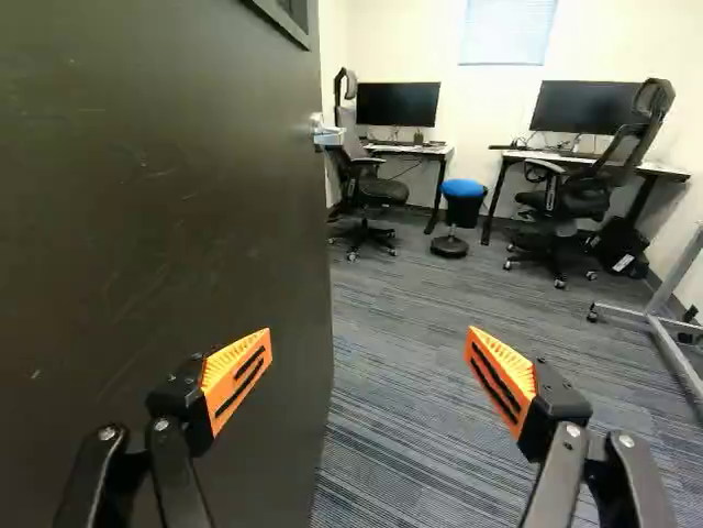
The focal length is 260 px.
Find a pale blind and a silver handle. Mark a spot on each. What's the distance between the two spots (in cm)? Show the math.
Pale blind: pixel (508, 32), depth ≈ 215.2 cm
Silver handle: pixel (327, 134), depth ≈ 60.2 cm
Offset in the image plane ≈ 216.7 cm
Depth offset = 215.2 - 60.2 = 155.0 cm
Total distance = √(offset in the image plane² + depth offset²) = √(216.7² + 155.0²) = 266.4 cm
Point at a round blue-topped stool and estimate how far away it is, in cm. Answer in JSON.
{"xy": [464, 190], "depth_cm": 192.2}
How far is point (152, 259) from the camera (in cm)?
21.1
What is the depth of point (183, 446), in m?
0.096
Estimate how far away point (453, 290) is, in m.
1.821
